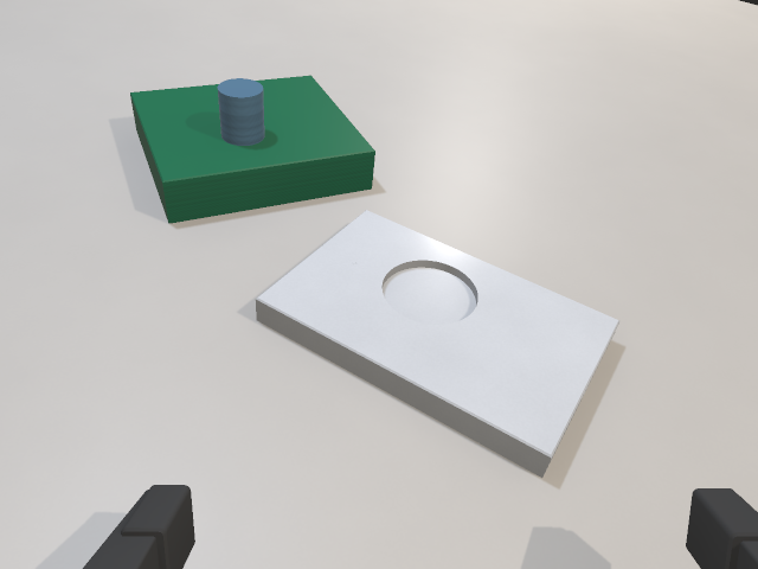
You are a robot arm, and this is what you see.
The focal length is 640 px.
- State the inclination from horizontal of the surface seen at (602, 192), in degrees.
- 0°
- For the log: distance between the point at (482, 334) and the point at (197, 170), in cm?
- 12.5 centimetres
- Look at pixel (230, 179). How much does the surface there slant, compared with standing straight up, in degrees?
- 0°
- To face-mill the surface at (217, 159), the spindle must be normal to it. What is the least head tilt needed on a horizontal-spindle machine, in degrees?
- 90°
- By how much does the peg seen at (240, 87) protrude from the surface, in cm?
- 2.1 centimetres
